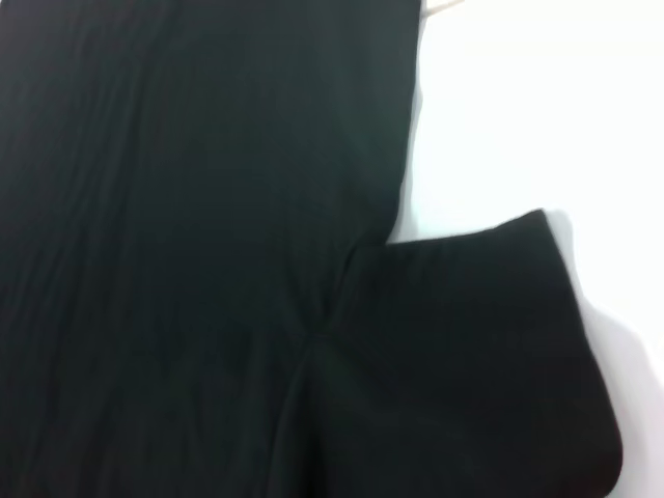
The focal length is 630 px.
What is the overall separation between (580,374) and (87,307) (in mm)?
285

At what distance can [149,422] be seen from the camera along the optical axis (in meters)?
0.313

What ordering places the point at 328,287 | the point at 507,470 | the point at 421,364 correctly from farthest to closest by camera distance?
the point at 328,287
the point at 421,364
the point at 507,470

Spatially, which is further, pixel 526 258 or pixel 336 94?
pixel 336 94

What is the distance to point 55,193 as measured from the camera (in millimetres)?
463

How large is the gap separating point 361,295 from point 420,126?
91 millimetres

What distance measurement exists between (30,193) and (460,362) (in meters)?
0.381

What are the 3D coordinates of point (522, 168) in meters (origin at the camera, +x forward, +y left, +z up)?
(0.266, -0.078, 0.035)

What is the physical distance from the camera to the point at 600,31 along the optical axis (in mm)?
277

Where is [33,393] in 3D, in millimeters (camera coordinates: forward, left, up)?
(370, 178, -84)

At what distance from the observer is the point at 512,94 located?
0.287 metres

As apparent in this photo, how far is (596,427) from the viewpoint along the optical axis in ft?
0.678

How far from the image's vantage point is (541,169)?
10.29 inches

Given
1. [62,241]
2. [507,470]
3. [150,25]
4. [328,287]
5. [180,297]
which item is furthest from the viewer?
[150,25]

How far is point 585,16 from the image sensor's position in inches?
11.23

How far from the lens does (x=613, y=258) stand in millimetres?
229

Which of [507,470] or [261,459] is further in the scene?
[261,459]

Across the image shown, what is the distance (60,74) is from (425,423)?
47.2 centimetres

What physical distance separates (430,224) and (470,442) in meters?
0.096

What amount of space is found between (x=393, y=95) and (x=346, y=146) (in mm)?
36

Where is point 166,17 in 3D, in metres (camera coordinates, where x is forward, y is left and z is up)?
(0.496, 0.134, 0.183)

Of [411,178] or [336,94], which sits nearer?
[411,178]

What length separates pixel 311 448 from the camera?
0.257m
